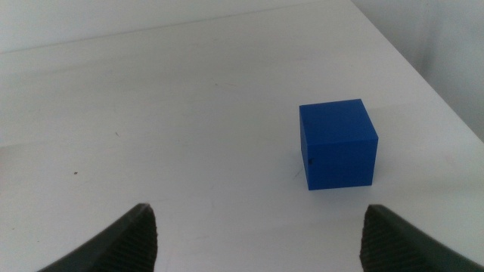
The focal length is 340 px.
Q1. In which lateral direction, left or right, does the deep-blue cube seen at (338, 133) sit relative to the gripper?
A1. Right.

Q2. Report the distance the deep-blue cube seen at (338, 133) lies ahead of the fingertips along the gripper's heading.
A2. 13.8 cm.

